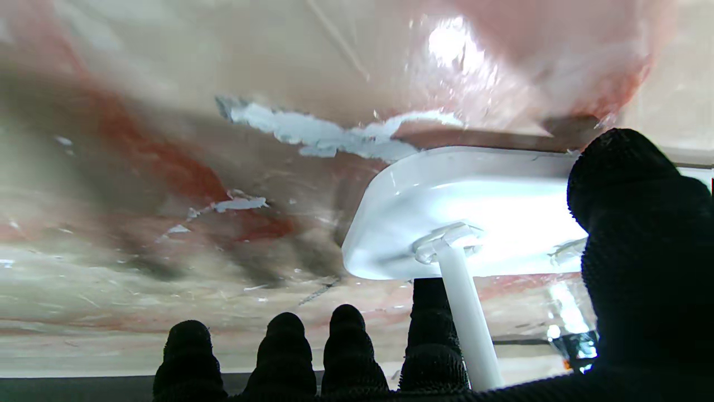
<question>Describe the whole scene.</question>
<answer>Black, ridged fingers reach in from the bottom and right of the view, near a flat white piece with rounded corners and a white rod joined to it. Behind them is a shiny surface mottled in cream, green and reddish brown, with a few pale, flaky patches. Bright light reflects off the surface and the white piece.</answer>
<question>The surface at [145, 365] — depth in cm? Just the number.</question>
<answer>34.9</answer>
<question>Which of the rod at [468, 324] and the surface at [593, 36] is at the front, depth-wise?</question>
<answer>surface at [593, 36]</answer>
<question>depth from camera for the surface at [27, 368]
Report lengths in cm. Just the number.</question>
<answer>29.6</answer>
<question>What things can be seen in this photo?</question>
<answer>A flat white piece with a white rod, black ridged fingers, and a glossy mottled surface with pale flaky patches.</answer>
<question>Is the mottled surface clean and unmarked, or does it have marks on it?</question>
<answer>Marked with pale, flaky patches</answer>
